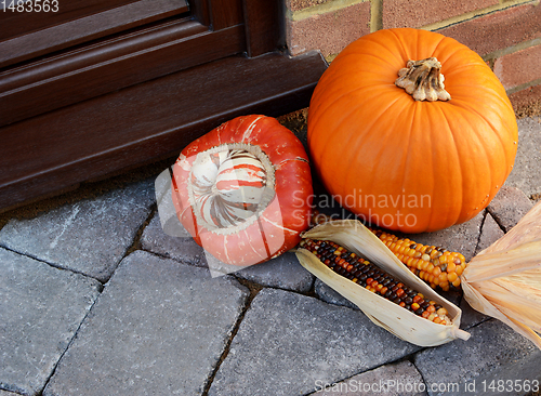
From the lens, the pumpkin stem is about 32.5 inches away.
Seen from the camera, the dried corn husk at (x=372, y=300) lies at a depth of 31.8 inches.
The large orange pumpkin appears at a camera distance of 32.2 inches.
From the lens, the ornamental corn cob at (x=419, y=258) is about 32.8 inches away.
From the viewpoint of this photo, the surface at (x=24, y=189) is 37.4 inches away.
